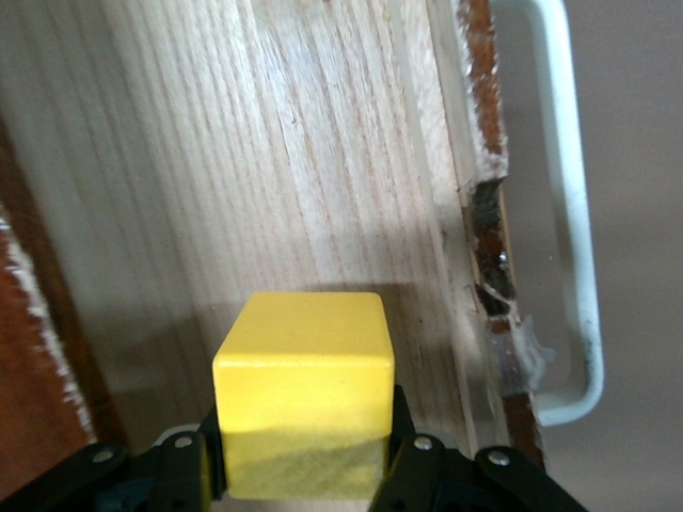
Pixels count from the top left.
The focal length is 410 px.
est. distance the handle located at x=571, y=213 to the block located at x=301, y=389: 4.4 inches
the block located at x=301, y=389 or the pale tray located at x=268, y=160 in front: the block
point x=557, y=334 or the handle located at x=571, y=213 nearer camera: the handle located at x=571, y=213
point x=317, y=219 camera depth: 7.7 inches
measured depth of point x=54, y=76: 7.6 inches
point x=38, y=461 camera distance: 5.1 inches
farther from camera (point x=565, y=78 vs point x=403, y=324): point x=403, y=324
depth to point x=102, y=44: 7.4 inches
